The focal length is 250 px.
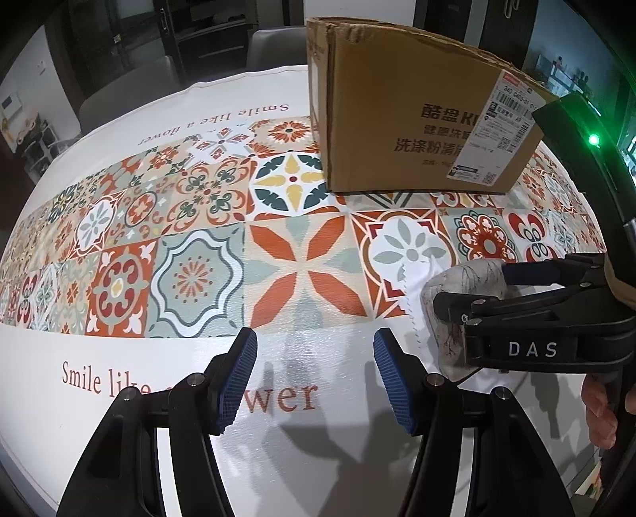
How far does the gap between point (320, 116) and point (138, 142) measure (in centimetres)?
36.0

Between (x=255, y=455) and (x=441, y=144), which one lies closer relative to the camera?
(x=255, y=455)

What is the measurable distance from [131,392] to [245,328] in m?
0.064

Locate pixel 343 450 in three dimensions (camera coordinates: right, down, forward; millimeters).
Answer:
(18, 116, 126)

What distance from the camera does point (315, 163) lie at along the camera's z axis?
0.792 ft

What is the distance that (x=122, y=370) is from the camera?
145 mm

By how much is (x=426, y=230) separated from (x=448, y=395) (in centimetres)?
16.6

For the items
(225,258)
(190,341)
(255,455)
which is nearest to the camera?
(255,455)

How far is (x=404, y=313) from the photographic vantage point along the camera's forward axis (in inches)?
6.61

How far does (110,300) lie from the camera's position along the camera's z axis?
0.567 feet

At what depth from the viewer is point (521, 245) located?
195 mm

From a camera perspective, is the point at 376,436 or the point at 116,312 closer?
the point at 376,436

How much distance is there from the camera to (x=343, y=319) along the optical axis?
0.548ft

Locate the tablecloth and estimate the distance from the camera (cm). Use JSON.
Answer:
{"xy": [119, 358], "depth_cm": 14.9}

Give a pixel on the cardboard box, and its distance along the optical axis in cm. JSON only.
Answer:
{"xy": [417, 107], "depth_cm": 13.5}

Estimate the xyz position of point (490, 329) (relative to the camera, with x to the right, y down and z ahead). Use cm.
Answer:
(7.4, 2.5, 8.3)

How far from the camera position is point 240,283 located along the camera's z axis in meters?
0.180

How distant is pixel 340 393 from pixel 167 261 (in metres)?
0.179

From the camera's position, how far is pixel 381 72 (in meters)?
0.112
